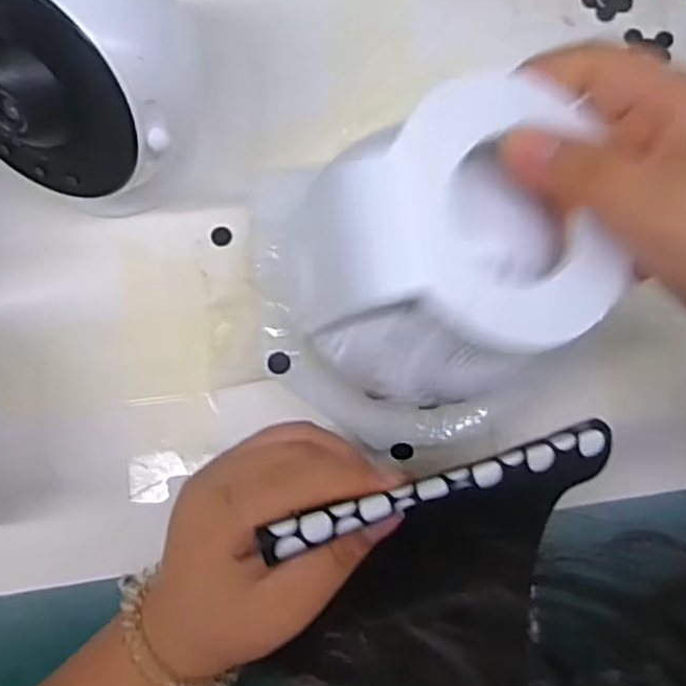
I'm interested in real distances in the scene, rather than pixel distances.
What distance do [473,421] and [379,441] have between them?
0.141 ft

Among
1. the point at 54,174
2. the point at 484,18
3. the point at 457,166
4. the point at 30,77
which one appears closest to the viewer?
the point at 457,166

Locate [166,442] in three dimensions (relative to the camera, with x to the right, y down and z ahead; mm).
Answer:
(-87, 50, 350)

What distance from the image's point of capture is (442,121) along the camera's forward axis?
212mm

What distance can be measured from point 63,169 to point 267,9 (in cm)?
14.7

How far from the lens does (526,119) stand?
21.7 cm

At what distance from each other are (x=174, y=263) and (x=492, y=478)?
0.210 m

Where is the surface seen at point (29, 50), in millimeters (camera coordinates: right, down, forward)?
(-119, -111, 282)

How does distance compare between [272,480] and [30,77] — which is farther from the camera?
[30,77]

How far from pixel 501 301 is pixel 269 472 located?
0.308ft

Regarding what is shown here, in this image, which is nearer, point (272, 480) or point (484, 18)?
point (272, 480)

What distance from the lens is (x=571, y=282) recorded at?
0.718 ft

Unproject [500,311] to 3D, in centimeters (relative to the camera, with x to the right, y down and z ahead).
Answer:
(4.7, -0.9, 20.9)

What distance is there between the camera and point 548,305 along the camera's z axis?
215mm

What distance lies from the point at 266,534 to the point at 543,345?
104mm

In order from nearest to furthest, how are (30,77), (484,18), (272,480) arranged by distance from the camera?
(272,480) → (30,77) → (484,18)

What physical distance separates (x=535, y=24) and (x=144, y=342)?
26.6 centimetres

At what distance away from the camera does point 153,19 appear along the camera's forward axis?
1.015 ft

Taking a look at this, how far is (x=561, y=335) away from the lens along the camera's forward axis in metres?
0.216

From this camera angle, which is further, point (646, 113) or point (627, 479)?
point (627, 479)

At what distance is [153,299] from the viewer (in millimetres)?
361

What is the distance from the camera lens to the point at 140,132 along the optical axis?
292mm

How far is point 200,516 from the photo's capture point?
237 mm
